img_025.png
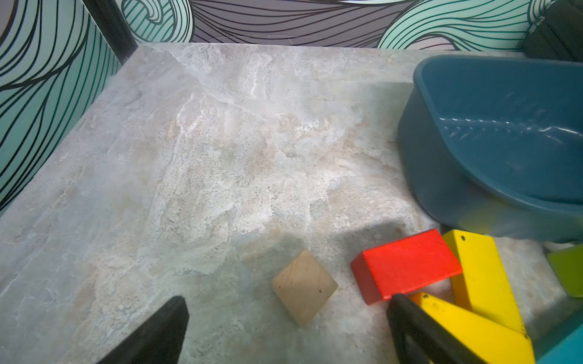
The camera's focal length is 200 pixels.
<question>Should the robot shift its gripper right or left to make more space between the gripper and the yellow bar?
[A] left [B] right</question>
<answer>A</answer>
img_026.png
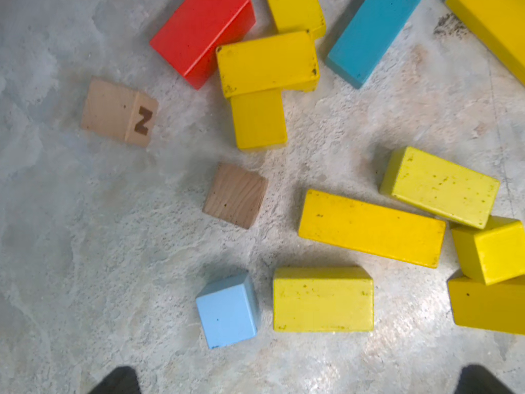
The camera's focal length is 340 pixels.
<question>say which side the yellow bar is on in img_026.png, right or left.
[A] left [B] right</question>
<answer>B</answer>
